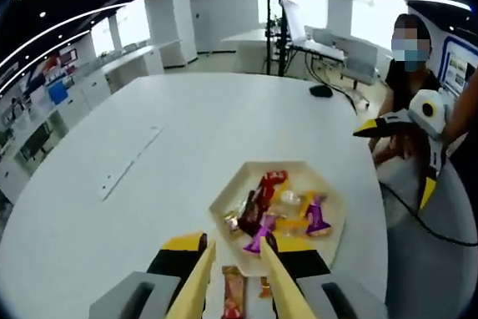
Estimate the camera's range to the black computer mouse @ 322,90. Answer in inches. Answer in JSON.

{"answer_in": 22}

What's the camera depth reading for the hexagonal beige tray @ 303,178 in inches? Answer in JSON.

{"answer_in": 12}

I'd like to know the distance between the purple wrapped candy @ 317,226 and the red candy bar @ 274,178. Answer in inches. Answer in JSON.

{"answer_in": 4}

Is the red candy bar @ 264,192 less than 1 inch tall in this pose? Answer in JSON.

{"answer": false}

